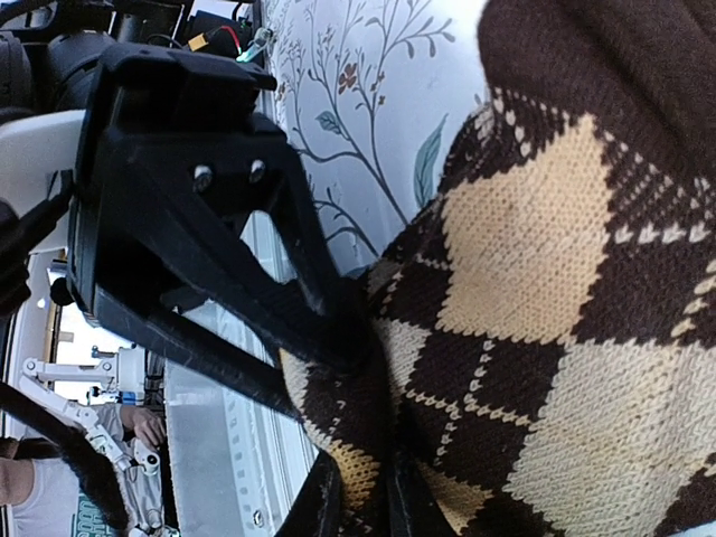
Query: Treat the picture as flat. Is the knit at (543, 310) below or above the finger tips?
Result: Above
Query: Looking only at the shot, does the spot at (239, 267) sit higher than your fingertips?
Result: Yes
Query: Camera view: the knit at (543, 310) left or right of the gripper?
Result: Right
